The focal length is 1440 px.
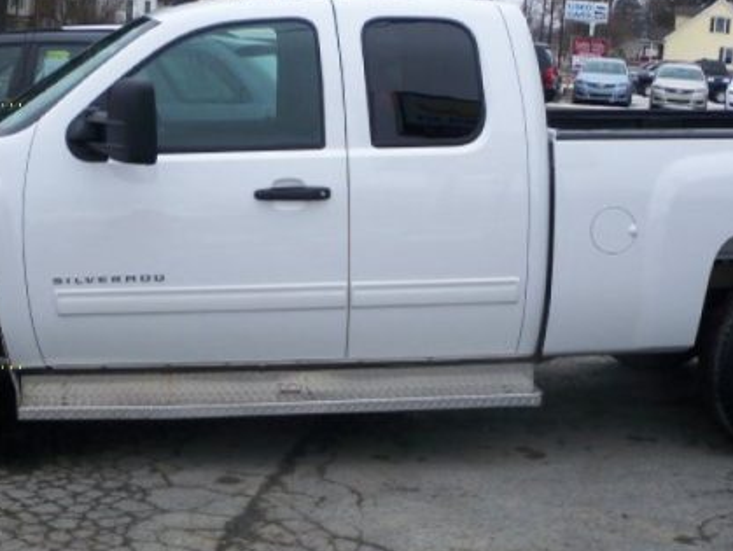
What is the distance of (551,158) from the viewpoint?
6.15m

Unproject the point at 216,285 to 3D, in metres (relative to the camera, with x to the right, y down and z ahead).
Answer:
(-0.62, 0.04, 5.90)

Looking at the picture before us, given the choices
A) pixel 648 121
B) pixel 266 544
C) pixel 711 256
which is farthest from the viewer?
pixel 648 121

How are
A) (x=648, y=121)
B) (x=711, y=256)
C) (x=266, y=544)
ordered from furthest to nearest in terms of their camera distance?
(x=648, y=121), (x=711, y=256), (x=266, y=544)

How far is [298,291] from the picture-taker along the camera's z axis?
19.6 feet

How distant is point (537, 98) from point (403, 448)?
5.62 feet

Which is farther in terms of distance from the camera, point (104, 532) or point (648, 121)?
point (648, 121)

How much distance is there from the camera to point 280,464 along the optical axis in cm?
632

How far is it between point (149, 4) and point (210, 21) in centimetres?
6817

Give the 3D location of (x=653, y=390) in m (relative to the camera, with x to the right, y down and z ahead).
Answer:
(1.55, 0.62, 7.78)

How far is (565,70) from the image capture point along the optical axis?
67.6 meters

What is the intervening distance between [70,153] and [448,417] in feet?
8.00

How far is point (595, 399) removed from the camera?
761 cm

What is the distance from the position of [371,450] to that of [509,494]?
0.81 meters

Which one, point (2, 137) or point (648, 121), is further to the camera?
point (648, 121)

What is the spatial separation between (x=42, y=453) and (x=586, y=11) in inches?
2560

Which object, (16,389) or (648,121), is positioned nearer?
(16,389)

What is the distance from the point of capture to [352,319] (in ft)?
19.8

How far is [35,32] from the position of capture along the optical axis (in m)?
11.0

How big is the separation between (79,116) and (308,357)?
4.52 feet

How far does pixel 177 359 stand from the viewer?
6.00 metres

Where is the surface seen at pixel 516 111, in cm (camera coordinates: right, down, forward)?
(64, -70, 613)

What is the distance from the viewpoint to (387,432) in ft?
22.6
